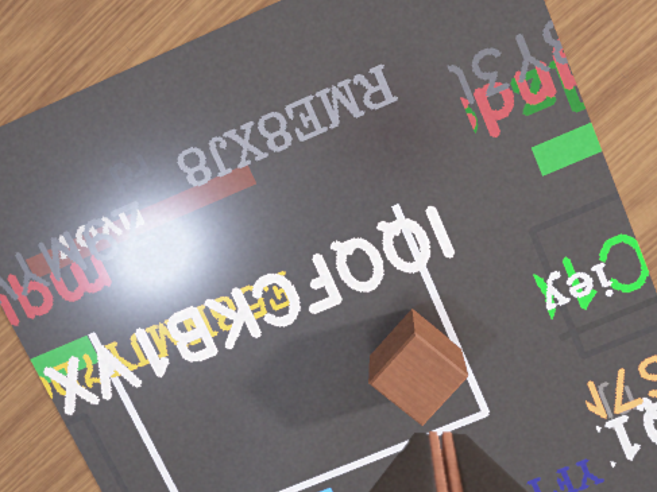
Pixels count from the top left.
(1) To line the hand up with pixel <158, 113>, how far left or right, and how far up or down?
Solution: Left 10.8cm, up 4.4cm
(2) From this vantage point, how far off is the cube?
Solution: 29.7cm
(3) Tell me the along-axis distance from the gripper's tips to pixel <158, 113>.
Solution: 20.9cm
